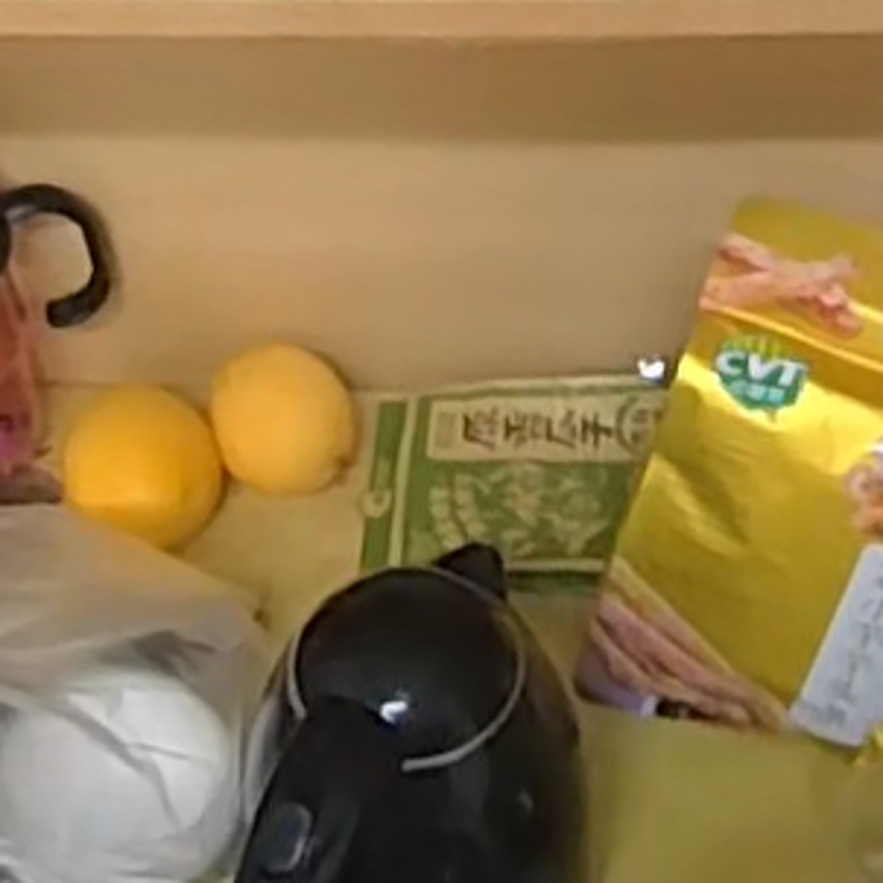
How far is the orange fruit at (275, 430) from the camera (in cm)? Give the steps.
Opposite edges: (283, 344), (283, 498)
Physical size ≈ 8.9 cm
Size in pixels = 498 - 344 = 154 px
Focal length ≈ 1720 px
Distance = focal length * physical size / size in pixels = 1720 * 8.9 / 154 = 99.4 cm
